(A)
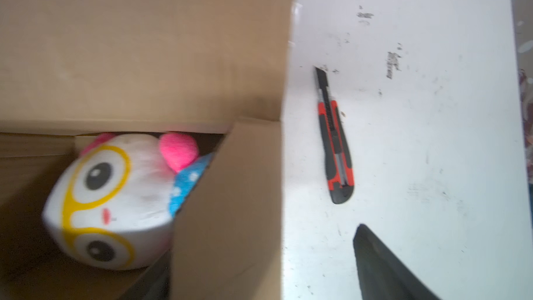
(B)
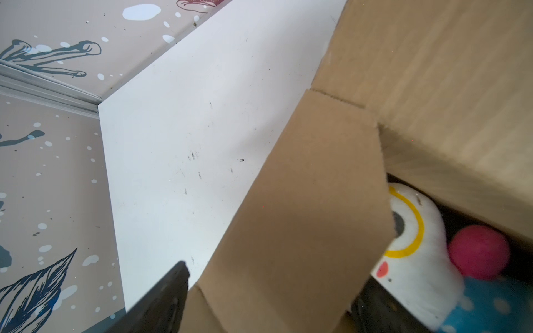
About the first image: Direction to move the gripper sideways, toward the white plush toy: left.
